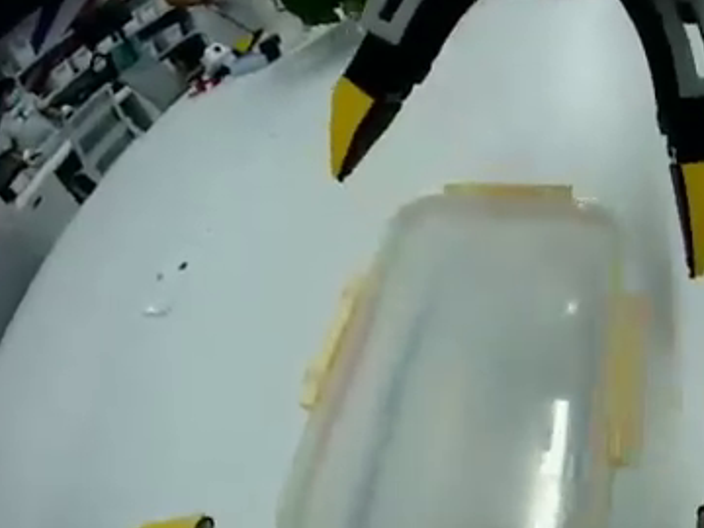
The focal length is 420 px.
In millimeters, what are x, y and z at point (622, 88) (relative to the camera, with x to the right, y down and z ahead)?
(261, -195, 336)

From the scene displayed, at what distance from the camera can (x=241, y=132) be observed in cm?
58.3

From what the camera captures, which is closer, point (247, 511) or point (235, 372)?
point (247, 511)

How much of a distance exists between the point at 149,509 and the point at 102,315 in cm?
26.8

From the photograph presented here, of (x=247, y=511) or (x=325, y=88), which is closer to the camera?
(x=247, y=511)

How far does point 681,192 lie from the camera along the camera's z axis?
0.369 feet

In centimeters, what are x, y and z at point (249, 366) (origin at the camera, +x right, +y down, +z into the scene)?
(-7.3, 6.7, 27.6)

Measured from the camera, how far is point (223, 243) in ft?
1.29

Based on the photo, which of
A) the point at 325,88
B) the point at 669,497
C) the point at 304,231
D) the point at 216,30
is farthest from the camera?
the point at 216,30

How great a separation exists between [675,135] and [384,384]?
188mm

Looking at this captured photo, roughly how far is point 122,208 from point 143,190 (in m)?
0.05

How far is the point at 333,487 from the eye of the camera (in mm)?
196

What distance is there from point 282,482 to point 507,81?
43.3 cm

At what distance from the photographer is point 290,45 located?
85.1cm

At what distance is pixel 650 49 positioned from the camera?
10.2 cm

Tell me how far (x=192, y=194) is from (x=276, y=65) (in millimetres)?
427

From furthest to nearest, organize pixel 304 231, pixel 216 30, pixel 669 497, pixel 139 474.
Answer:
pixel 216 30, pixel 304 231, pixel 139 474, pixel 669 497

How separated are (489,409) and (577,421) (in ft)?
0.15

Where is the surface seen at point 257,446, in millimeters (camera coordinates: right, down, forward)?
(-62, 107, 232)

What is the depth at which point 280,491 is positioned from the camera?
207 mm

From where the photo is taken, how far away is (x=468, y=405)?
196mm

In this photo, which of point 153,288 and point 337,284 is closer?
point 337,284

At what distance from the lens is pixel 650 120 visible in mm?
290
